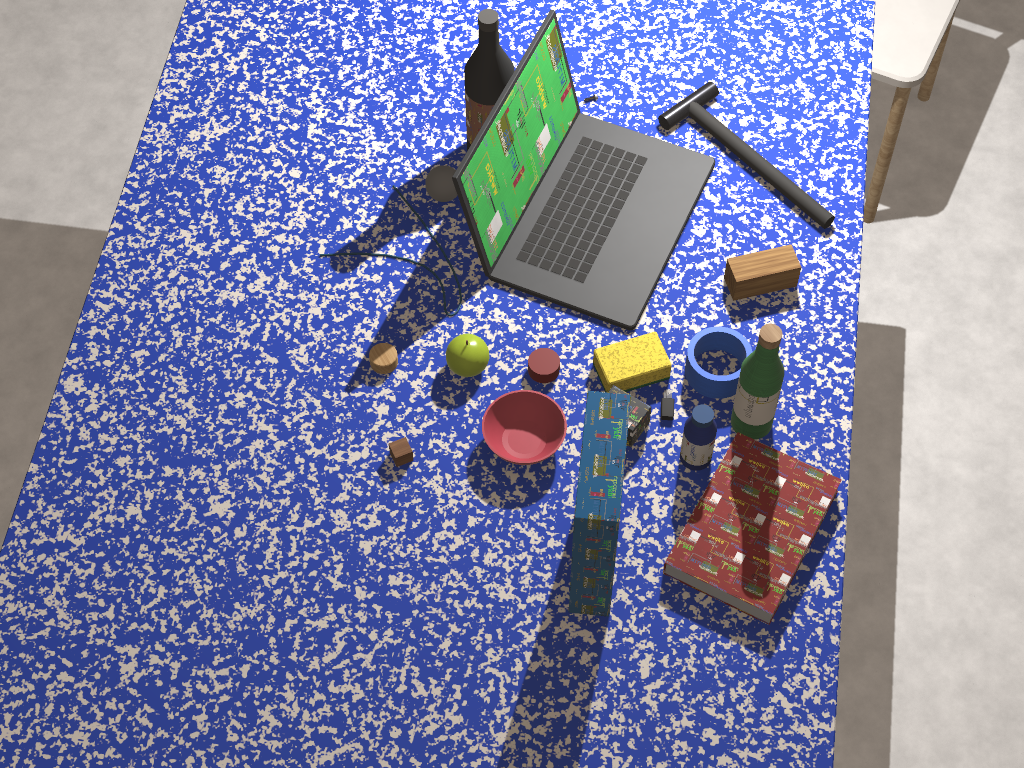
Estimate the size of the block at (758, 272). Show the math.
True size ≈ 11.3 cm
Opposite edges: (725, 280), (799, 264)
Size in pixels = √((799 − 725)² + (280 − 264)²) = 76 px
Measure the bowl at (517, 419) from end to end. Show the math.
True size ≈ 11.2 cm
Opposite edges: (496, 399), (552, 454)
Size in pixels = √((552 − 496)² + (454 − 399)²) = 78 px
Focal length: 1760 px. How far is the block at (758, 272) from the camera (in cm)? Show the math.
Distance from the camera = focal length × true size / size in pixels = 1760 × 11.3 / 76 = 261.7 cm
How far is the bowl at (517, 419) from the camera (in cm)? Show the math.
Distance from the camera = focal length × true size / size in pixels = 1760 × 11.2 / 78 = 252.7 cm
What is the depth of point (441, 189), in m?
2.709
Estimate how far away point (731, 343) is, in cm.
257.9
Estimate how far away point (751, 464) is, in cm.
246.2
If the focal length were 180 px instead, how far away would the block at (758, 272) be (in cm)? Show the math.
Distance from the camera = focal length × true size / size in pixels = 180 × 11.3 / 76 = 26.8 cm
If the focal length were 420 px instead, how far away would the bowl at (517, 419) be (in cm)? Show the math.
Distance from the camera = focal length × true size / size in pixels = 420 × 11.2 / 78 = 60.3 cm
